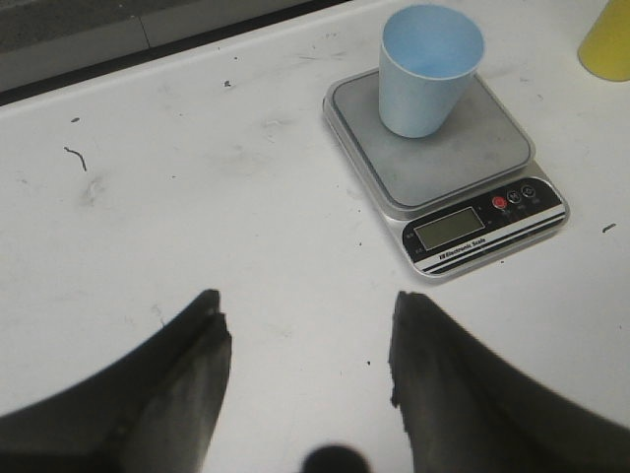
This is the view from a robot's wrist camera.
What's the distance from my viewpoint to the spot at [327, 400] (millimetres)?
about 344 millimetres

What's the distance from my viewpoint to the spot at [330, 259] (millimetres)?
about 396 millimetres

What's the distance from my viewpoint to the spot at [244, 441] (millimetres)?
about 331 millimetres

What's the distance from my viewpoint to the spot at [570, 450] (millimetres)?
about 62 millimetres

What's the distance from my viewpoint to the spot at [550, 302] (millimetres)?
about 382 millimetres

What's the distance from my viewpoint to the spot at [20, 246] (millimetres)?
about 396 millimetres

